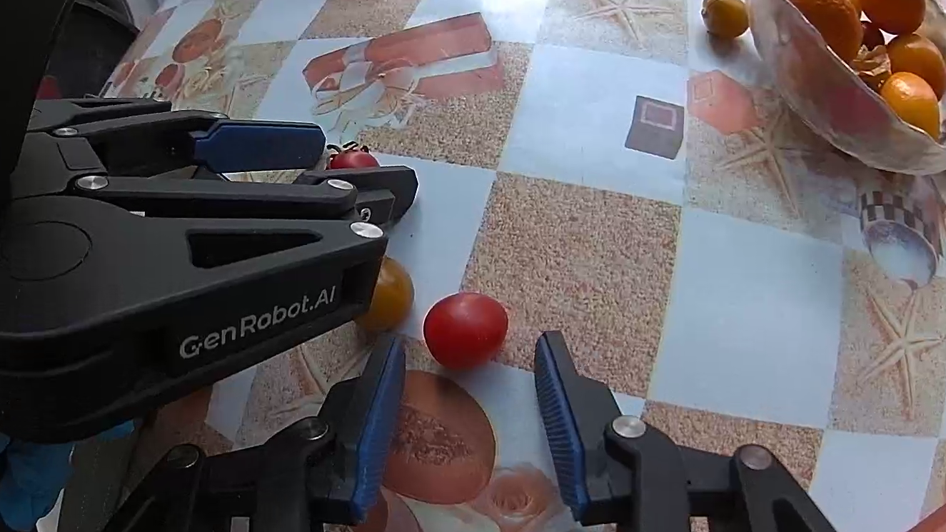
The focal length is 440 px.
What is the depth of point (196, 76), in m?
0.232
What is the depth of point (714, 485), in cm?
6.0
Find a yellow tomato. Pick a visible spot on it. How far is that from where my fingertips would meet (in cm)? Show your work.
Where the fingertips would meet: pixel (471, 356), depth ≈ 12.9 cm
Yellow tomato: pixel (390, 292), depth ≈ 12.8 cm
Ahead = object depth - fingertip depth = 12.8 - 12.9 = -0.1 cm
Right of the fingertips ≈ -2.4 cm
Down from the fingertips ≈ -1.9 cm
Total distance = √(ahead² + right² + down²) = √((-0.1)² + (-2.4)² + (-1.9)²) = 3.1 cm
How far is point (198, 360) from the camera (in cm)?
5.4
